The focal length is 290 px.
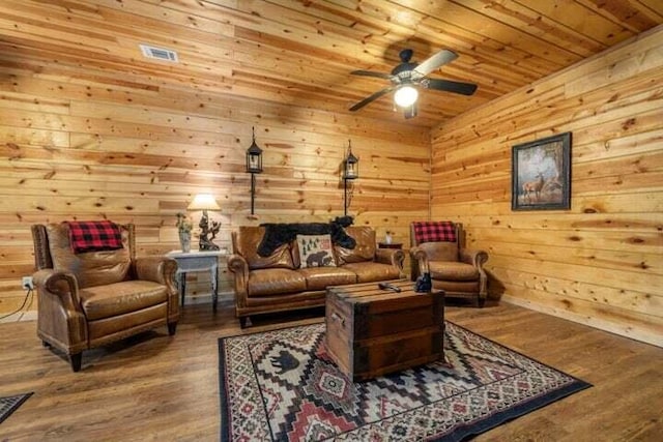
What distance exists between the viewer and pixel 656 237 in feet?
8.13

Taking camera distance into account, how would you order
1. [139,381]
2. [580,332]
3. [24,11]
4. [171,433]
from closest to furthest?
[171,433] → [139,381] → [24,11] → [580,332]

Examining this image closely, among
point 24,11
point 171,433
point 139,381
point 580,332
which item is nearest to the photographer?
point 171,433

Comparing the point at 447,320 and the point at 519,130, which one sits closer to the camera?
the point at 447,320

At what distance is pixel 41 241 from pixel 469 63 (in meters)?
4.29

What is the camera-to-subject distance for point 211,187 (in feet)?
12.2

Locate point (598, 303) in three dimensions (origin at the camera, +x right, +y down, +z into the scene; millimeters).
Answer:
(2581, 802, 2842)

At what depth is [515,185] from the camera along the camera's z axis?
361cm

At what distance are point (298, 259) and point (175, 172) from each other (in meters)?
1.83

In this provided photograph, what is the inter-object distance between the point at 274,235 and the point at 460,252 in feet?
8.05

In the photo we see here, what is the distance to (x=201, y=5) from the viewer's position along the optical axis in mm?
2197

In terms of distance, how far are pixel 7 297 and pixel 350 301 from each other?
140 inches

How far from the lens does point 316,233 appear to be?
12.2ft

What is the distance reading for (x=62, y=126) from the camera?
10.3ft

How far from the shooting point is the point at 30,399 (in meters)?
1.72

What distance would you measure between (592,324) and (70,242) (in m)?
4.93

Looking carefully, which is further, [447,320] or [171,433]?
[447,320]

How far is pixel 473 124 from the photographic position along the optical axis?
4.22 m

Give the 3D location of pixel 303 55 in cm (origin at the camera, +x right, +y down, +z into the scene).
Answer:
(-28, -161, 286)

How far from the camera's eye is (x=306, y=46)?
270 cm

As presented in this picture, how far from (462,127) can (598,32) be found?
1917 millimetres

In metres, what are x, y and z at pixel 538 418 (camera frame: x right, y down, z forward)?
(1.11, 1.06, 1.57)

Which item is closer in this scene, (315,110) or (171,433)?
(171,433)
